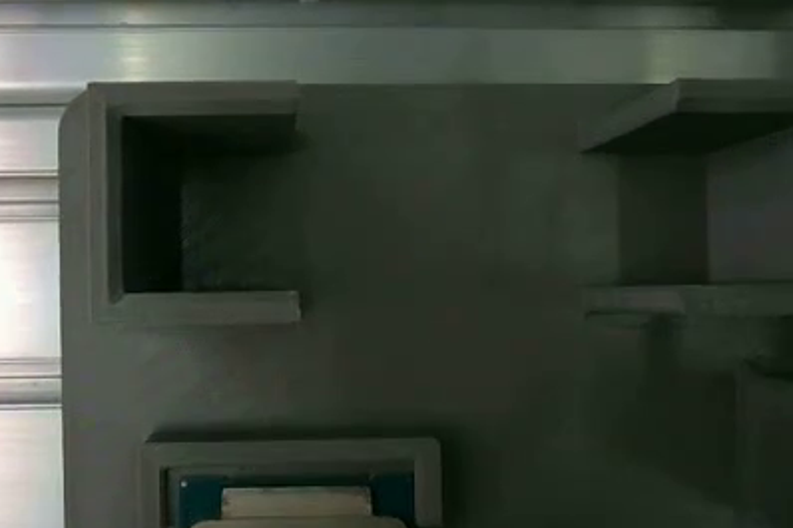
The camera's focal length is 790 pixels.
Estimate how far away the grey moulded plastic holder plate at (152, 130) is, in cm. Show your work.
Real size ≈ 3.9 cm
Edges: (183, 84), (185, 325)
Apparent size = √((185 − 183)² + (325 − 84)²) = 241 px
Depth = focal length × real size / apparent size = 790 × 3.9 / 241 = 12.8 cm
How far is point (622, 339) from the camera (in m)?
0.164
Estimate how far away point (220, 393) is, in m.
0.161
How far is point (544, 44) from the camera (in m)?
0.168
